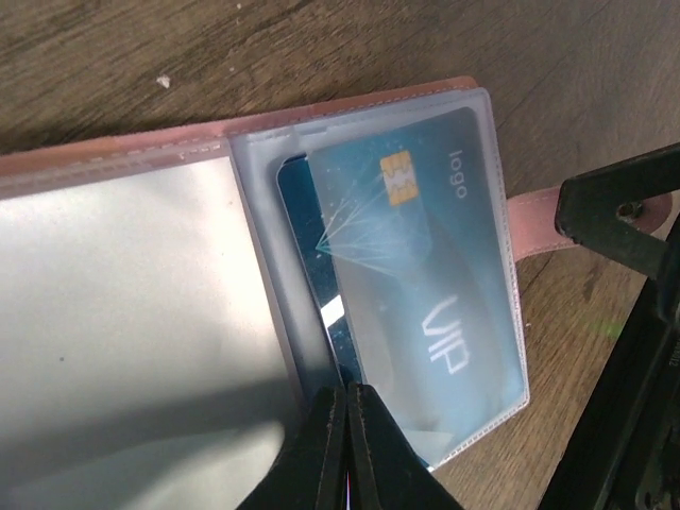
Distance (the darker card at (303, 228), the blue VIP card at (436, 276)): 3.8 cm
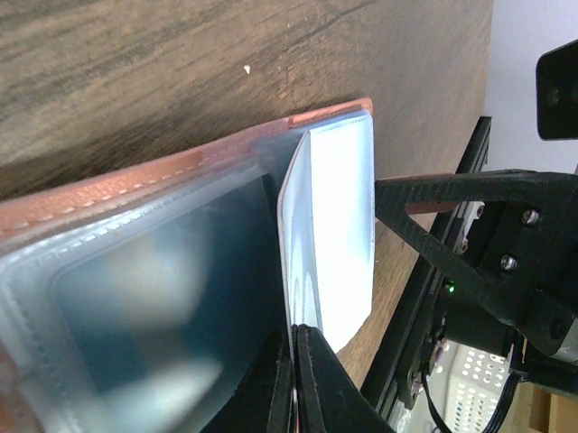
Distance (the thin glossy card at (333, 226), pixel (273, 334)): 5.8 cm
